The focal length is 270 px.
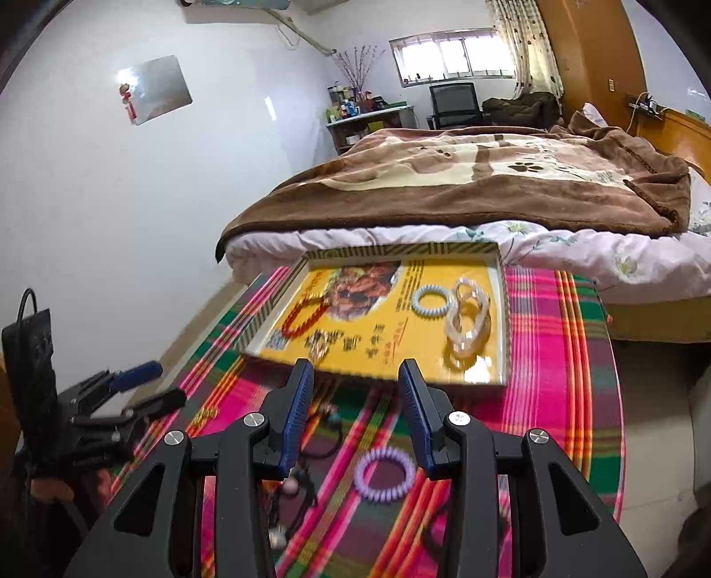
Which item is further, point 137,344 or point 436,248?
point 137,344

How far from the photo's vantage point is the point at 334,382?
28.9cm

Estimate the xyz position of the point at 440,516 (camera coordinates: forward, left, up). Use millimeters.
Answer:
(153, -68, -178)

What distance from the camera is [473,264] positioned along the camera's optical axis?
1.244 ft

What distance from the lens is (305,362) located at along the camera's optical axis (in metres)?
0.114

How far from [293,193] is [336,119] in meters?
1.871

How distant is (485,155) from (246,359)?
1.133 meters

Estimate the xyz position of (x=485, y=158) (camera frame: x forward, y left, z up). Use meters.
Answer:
(0.938, -0.527, 0.534)

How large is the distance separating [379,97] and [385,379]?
2.756 metres

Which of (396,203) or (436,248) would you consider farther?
(396,203)

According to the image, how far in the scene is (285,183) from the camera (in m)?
1.014

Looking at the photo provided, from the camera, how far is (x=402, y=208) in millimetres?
686

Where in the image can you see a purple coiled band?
(385,474)

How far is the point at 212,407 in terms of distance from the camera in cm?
30.2

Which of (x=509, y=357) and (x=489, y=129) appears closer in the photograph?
(x=509, y=357)

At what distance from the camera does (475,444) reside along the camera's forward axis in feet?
0.210

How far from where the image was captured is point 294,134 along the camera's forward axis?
191.7 cm

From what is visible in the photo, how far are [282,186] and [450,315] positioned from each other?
931mm
